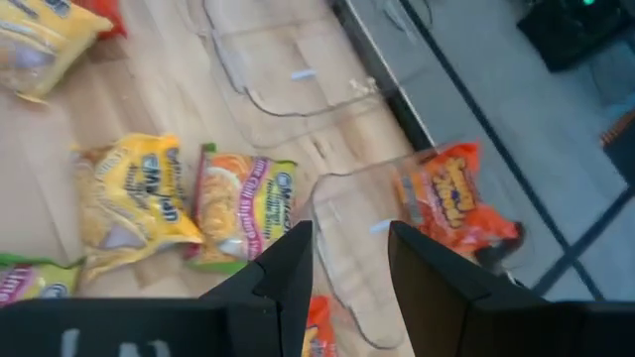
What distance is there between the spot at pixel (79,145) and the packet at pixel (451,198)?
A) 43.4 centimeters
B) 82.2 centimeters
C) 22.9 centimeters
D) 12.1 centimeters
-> A) 43.4 centimeters
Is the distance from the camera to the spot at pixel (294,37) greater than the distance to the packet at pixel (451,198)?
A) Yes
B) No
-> A) Yes
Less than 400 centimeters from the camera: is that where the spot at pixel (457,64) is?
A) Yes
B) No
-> A) Yes
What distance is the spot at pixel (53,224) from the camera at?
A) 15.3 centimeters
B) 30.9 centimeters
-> B) 30.9 centimeters
